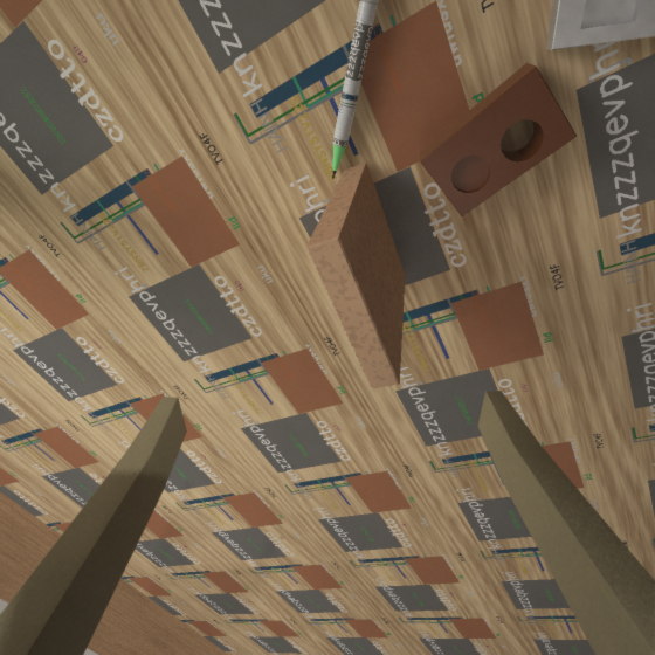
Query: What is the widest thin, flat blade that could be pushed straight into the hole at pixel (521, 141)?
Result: 2 cm.
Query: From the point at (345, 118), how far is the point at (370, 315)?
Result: 13 cm.
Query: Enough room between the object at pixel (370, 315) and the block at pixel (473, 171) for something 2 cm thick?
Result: Yes.
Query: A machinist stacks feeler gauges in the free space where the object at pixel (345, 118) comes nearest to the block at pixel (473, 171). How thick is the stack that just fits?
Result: 5 cm.
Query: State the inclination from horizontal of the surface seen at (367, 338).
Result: 0 degrees.
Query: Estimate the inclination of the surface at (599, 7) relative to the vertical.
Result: 90 degrees.
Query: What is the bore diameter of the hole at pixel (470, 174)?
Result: 2 cm.
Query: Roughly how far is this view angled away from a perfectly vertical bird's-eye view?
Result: 37 degrees.
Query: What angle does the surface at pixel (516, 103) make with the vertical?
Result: 90 degrees.
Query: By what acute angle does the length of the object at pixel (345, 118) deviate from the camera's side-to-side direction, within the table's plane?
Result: 79 degrees.
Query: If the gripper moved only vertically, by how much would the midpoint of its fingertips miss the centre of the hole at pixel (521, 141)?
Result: 8 cm.
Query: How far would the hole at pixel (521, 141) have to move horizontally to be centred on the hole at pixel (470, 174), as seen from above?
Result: 3 cm.
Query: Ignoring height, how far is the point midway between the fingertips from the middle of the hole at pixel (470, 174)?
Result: 5 cm.
